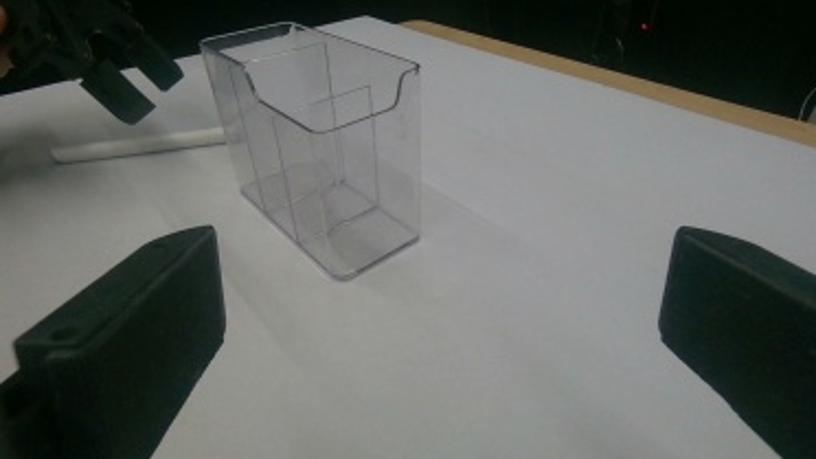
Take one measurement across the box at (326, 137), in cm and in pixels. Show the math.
True size: about 15.1 cm
Edge pixels: (302, 26), (357, 273)
Size in pixels = sqrt((357 - 302)^2 + (273 - 26)^2) = 253 px
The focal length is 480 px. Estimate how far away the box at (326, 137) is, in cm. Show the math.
Distance from the camera = focal length * true size / size in pixels = 480 * 15.1 / 253 = 28.6 cm
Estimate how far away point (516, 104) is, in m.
0.439
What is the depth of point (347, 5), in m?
1.029
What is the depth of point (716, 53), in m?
1.857
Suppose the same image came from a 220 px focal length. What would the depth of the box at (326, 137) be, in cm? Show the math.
Distance from the camera = focal length * true size / size in pixels = 220 * 15.1 / 253 = 13.1 cm
